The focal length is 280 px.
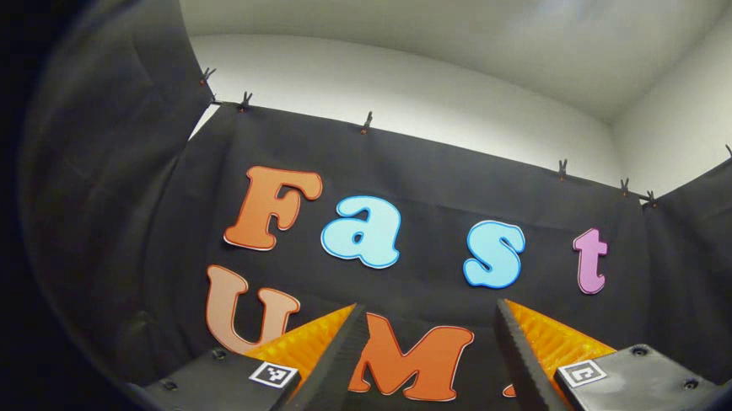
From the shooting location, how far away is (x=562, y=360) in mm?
57

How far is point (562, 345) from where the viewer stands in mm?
64

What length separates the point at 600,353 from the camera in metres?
0.051

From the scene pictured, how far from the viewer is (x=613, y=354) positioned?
44 mm
